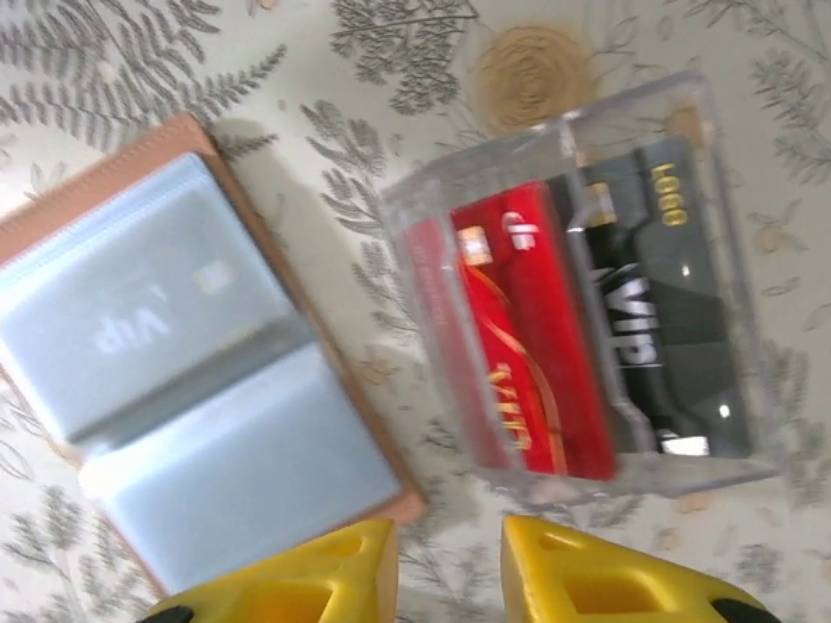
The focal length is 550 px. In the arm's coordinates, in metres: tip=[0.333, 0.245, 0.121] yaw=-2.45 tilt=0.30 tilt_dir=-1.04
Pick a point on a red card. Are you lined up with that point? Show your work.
Red card: pixel (531, 329)
Where the gripper would land: (432, 392)
Gap right in the image ~ 0.028 m
Gap up in the image ~ 0.027 m
Image right, in the arm's axes = (cos(yaw), sin(yaw)) = (cos(-2.45), sin(-2.45)) = (-0.770, -0.638)
Image up, in the arm's axes = (-sin(yaw), cos(yaw)) = (0.638, -0.770)
Move = gap right * image right + gap up * image up = 0.028 * (-0.770, -0.638) + 0.027 * (0.638, -0.770) = (-0.004, -0.039) m
New position = tip + move = (0.333, 0.245) + (-0.004, -0.039) = (0.329, 0.206) m
Length of the move = sqrt((-0.004)**2 + (-0.039)**2) = 0.039 m
Lined up (within 0.02 m)? 0.039 >= 0.02, so no
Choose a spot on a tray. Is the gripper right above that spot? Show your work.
Tray: pixel (636, 469)
Where the gripper would land: (432, 392)
Gap right in the image ~ 0.054 m
Gap up in the image ~ -0.010 m
Image right, in the arm's axes = (cos(yaw), sin(yaw)) = (cos(-2.45), sin(-2.45)) = (-0.770, -0.638)
Image up, in the arm's axes = (-sin(yaw), cos(yaw)) = (0.638, -0.770)
Move = gap right * image right + gap up * image up = 0.054 * (-0.770, -0.638) + (-0.010) * (0.638, -0.770) = (-0.048, -0.027) m
New position = tip + move = (0.333, 0.245) + (-0.048, -0.027) = (0.285, 0.218) m
Length of the move = sqrt((-0.048)**2 + (-0.027)**2) = 0.055 m
Lined up (within 0.02 m)? 0.055 >= 0.02, so no
